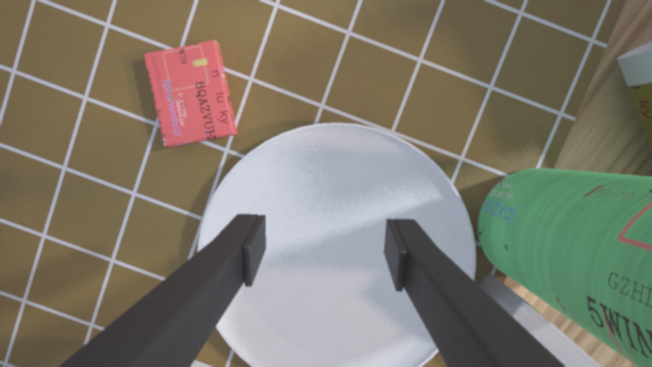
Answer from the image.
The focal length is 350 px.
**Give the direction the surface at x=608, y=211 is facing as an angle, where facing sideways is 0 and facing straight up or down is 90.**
About 0 deg.

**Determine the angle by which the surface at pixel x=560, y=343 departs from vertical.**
About 90 deg.

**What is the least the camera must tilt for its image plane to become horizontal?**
About 5 deg.

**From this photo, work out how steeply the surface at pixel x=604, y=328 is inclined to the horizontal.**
About 89 deg.

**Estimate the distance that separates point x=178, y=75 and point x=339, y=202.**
About 114 millimetres.

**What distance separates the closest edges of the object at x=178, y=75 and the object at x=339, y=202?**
About 14 millimetres.

